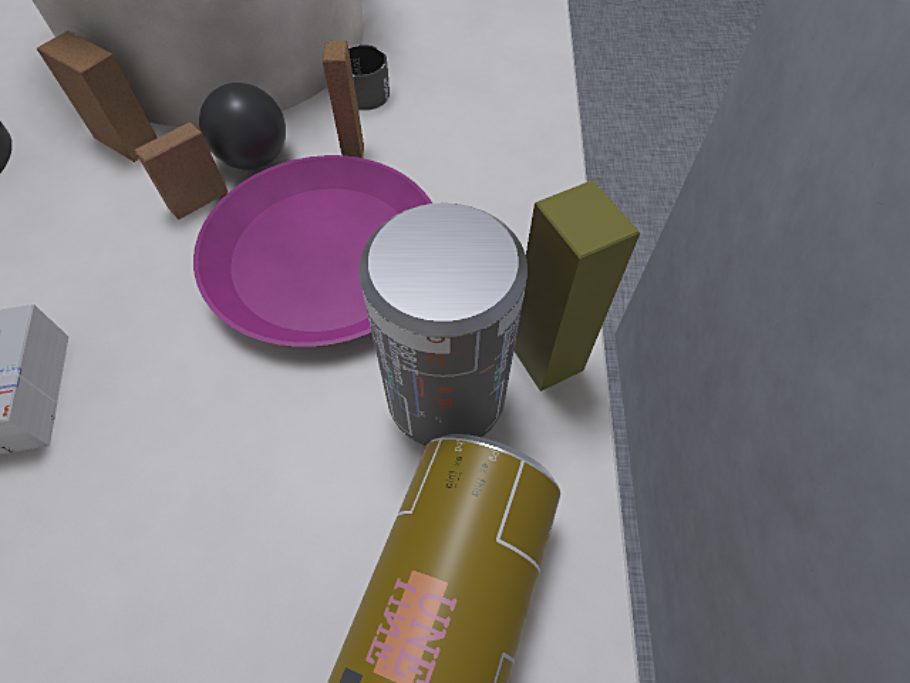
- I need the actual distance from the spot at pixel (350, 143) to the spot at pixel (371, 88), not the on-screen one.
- 64 mm
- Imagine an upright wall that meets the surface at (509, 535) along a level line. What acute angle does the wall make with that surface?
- 60°
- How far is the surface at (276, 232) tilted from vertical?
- 90°
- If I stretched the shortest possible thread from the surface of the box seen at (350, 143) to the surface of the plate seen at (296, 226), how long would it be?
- 9 mm
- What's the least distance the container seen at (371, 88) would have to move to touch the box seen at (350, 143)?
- 40 mm
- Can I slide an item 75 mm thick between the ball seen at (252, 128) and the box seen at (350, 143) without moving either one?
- no
